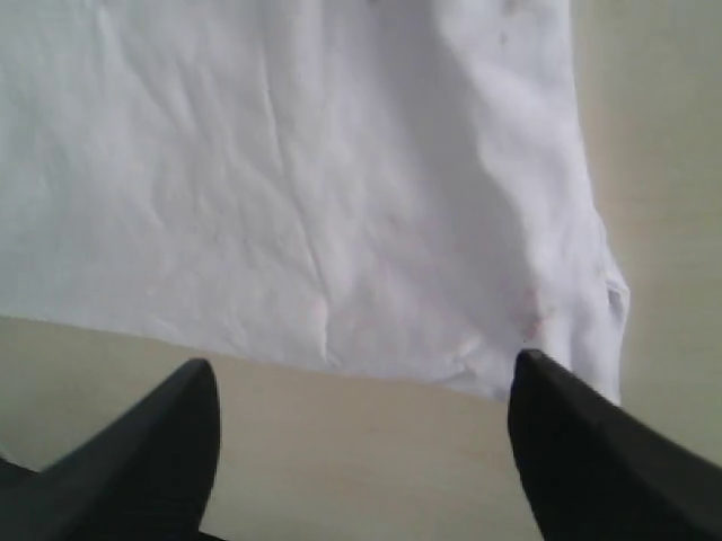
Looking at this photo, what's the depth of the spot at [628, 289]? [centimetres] Looks like 18.6 centimetres.
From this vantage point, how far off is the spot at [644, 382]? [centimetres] 19.6 centimetres.
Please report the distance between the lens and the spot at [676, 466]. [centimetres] It's roughly 7.5 centimetres from the lens.
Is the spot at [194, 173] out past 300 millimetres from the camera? No.
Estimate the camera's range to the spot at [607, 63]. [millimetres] Roughly 164 millimetres.
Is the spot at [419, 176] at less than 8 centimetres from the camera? No.
